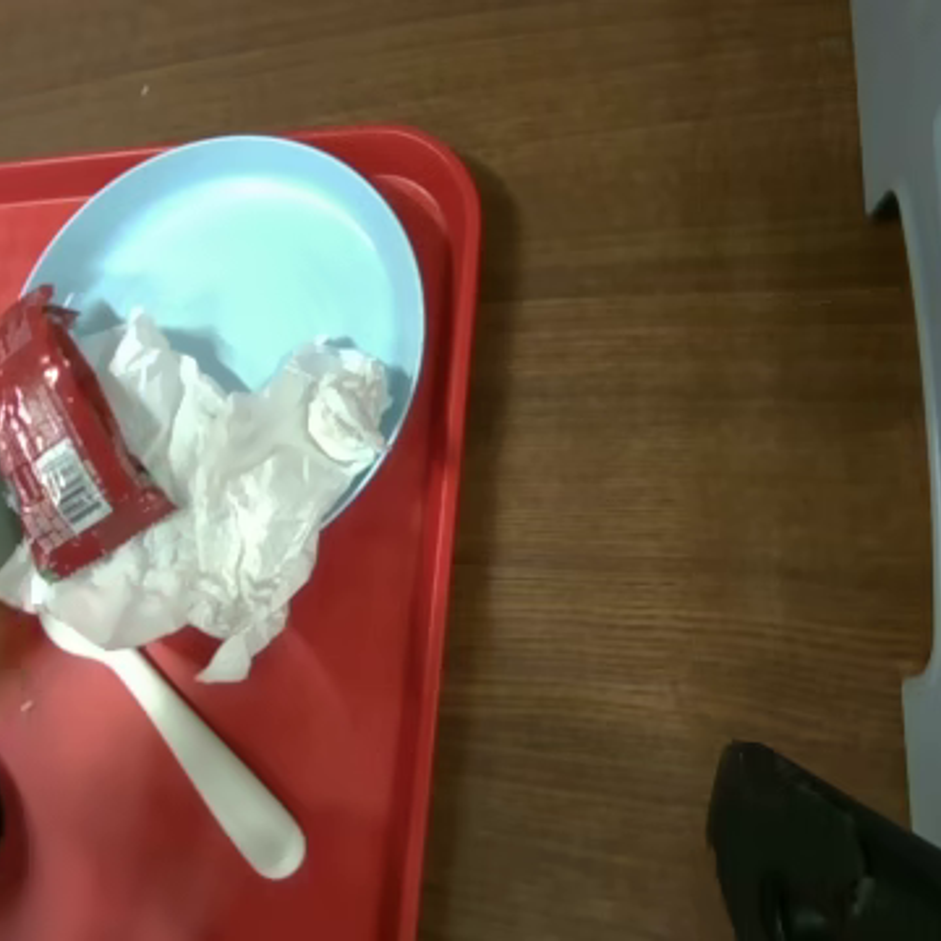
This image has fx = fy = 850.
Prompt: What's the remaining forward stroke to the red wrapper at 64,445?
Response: 21.5 cm

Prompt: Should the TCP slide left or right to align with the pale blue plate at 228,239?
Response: left

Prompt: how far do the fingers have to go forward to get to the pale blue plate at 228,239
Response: 29.5 cm

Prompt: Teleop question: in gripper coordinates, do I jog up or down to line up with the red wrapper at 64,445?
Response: down

